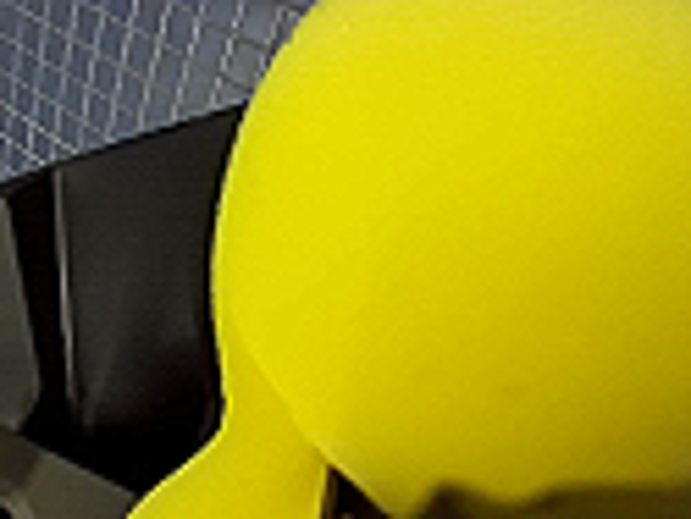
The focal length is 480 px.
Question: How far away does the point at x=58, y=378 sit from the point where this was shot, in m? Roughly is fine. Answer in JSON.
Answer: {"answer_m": 0.41}

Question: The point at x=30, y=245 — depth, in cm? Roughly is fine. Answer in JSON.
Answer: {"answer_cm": 40}

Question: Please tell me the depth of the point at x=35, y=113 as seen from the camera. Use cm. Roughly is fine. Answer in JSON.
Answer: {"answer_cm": 72}

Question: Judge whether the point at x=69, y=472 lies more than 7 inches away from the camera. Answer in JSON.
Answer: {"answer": true}

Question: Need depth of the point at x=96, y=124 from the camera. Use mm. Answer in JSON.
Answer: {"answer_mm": 675}

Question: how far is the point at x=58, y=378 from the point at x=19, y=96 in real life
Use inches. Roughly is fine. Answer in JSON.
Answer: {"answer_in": 22}

